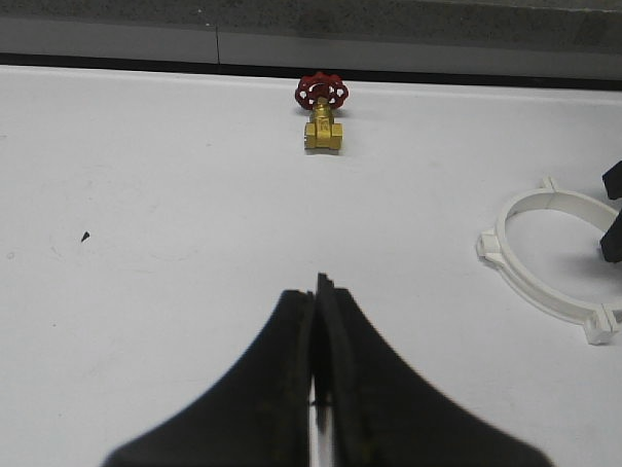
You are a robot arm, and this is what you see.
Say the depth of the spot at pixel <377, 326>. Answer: 36.1 cm or so.
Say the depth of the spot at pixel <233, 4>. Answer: 47.6 cm or so.
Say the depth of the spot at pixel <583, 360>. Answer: 35.4 cm or so.
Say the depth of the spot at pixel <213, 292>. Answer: 36.7 cm or so.
